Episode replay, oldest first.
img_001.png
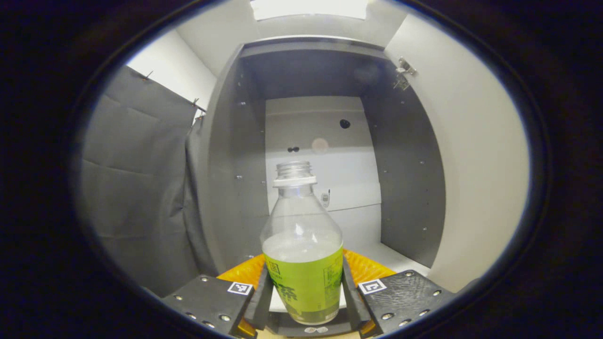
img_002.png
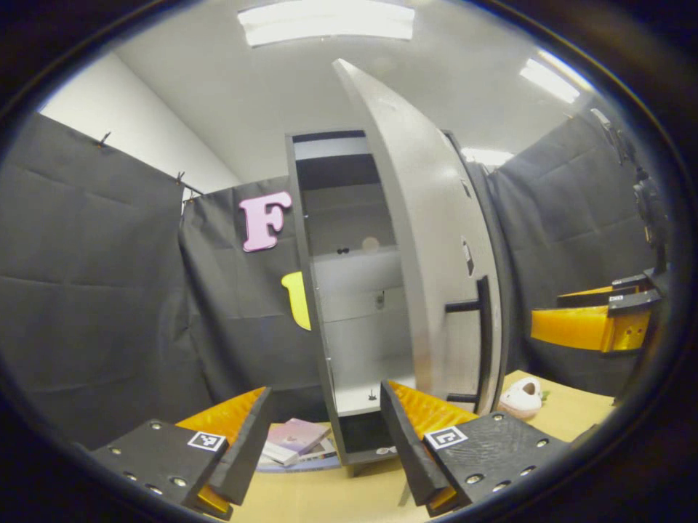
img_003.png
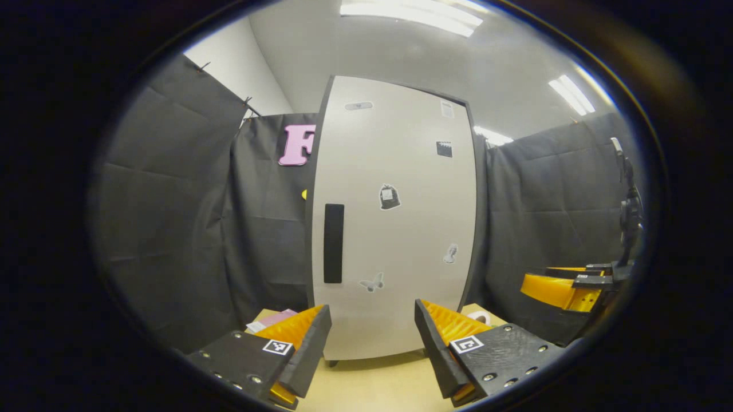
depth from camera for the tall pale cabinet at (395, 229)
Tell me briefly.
0.397m.
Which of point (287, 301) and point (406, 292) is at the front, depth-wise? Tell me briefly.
That's point (406, 292).
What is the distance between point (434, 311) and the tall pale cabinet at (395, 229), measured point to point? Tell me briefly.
Around 0.284m, point to point.
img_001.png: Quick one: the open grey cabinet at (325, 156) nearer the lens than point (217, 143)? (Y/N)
N
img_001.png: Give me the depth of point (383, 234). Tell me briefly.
Around 0.433m.
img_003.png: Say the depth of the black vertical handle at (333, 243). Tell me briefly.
Around 0.374m.
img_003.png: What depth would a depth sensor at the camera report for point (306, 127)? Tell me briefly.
It's about 1.102m away.
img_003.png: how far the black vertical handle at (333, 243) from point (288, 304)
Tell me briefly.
Best guess: 0.912m.
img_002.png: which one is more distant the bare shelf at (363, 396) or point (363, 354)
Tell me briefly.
Point (363, 354), I'd say.
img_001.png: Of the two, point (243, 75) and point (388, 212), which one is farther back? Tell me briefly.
I'd go with point (388, 212).
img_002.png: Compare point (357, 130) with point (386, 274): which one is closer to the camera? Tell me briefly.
Point (357, 130) is nearer.
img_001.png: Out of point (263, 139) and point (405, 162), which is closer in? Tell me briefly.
Point (405, 162) is closer.
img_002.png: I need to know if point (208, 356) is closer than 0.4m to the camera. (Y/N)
N
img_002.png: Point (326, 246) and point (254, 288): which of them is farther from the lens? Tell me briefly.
Point (254, 288) is the more distant one.
